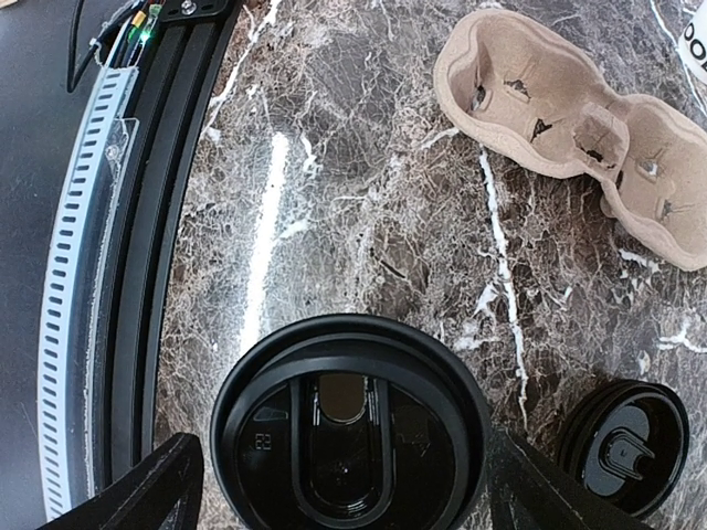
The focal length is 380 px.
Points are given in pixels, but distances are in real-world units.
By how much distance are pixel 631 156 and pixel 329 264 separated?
228 mm

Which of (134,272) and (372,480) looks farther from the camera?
(134,272)

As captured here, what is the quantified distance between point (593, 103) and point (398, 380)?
0.21 meters

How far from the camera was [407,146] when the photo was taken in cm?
22.9

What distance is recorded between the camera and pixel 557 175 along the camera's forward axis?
0.18m

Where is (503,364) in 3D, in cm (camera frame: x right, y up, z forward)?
(9.6, -6.0, 20.8)

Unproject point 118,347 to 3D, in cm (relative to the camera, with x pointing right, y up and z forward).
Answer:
(-16.0, -5.8, 23.3)

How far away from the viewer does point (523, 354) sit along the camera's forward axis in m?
0.21

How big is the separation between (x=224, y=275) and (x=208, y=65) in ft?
0.55

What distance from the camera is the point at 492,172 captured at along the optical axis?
0.22m

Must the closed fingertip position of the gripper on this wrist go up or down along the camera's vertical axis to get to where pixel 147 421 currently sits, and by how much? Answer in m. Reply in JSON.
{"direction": "down", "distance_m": 0.057}

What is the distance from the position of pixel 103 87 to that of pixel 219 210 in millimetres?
178

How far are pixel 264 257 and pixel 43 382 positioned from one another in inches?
8.82

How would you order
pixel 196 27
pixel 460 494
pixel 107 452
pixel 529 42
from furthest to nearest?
pixel 196 27 → pixel 107 452 → pixel 529 42 → pixel 460 494

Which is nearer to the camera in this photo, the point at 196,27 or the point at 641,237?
the point at 641,237

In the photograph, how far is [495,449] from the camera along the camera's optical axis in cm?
8.9

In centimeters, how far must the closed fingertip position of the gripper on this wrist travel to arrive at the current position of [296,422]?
1.6

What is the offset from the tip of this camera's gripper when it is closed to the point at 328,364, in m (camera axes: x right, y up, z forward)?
(-0.004, 0.027, 0.001)

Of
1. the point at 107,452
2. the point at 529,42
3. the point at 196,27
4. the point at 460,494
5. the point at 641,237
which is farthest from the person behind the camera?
the point at 196,27

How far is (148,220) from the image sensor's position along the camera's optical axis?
0.24 m

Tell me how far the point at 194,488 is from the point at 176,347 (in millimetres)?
158

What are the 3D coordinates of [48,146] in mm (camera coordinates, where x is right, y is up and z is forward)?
(-270, 109, 261)

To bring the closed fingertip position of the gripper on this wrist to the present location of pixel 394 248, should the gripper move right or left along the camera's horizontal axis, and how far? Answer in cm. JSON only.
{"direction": "right", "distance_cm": 3.0}

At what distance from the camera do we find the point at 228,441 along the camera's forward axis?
0.10 metres

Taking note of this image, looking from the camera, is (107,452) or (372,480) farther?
(107,452)

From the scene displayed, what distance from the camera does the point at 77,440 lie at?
0.23 m

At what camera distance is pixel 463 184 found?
0.731ft
